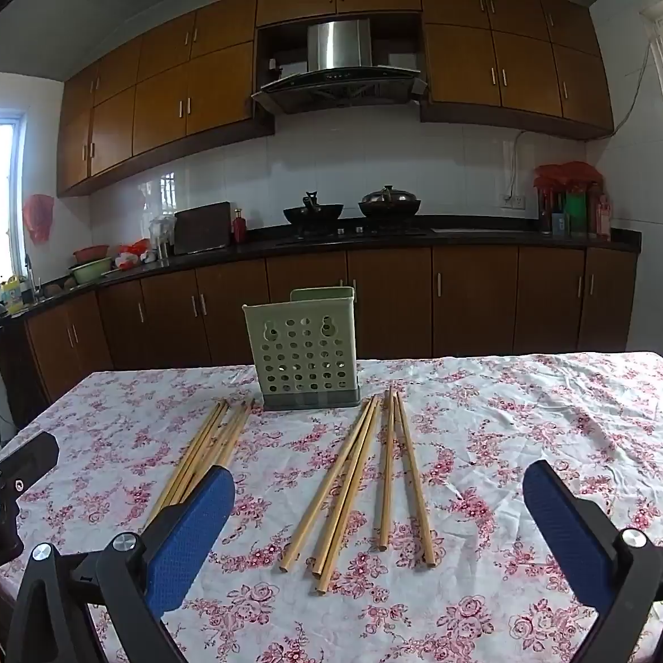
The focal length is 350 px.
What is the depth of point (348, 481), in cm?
30.9
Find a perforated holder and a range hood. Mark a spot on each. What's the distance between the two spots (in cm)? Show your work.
Perforated holder: pixel (303, 339), depth ≈ 40.4 cm
Range hood: pixel (341, 77), depth ≈ 123.7 cm
Difference in the image plane ≈ 135.7 cm
Depth difference = 123.7 - 40.4 = 83.3 cm
Distance = sqrt(difference in the image plane^2 + depth difference^2) = sqrt(135.7^2 + 83.3^2) = 159.2 cm
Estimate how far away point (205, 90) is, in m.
1.26
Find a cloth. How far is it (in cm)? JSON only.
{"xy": [457, 645], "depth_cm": 16.3}
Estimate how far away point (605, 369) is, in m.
0.51
